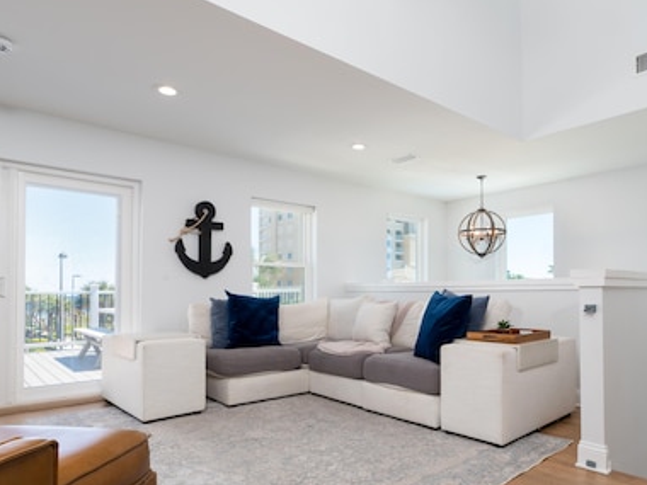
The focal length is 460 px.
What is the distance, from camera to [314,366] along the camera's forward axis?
4.20 meters

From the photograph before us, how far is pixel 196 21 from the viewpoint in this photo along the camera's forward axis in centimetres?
276

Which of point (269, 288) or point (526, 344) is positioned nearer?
point (526, 344)

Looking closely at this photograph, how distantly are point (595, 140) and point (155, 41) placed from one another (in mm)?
3754

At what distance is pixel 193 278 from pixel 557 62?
408 cm

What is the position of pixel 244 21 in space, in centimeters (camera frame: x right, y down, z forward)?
(-41, -120, 272)

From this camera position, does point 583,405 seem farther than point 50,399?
No

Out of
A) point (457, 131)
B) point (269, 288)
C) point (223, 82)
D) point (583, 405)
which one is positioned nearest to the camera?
point (583, 405)

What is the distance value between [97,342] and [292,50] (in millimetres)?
3228

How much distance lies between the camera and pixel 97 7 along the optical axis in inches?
106

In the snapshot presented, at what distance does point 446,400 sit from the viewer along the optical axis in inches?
115

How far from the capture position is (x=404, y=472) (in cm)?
230

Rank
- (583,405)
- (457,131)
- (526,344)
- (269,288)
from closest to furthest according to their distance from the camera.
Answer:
(583,405) < (526,344) < (457,131) < (269,288)

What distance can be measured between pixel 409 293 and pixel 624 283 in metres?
2.65

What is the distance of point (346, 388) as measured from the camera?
3774 millimetres

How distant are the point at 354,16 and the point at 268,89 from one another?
80cm

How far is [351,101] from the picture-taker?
3.65 metres

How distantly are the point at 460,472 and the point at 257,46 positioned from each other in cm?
274

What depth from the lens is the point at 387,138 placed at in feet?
14.6

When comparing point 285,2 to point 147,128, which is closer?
point 285,2

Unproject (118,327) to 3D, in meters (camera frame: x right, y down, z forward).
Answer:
(-1.91, 0.84, 4.56)

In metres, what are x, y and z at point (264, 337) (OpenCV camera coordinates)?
(-0.53, 0.91, 4.32)

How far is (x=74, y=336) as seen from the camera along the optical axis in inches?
173
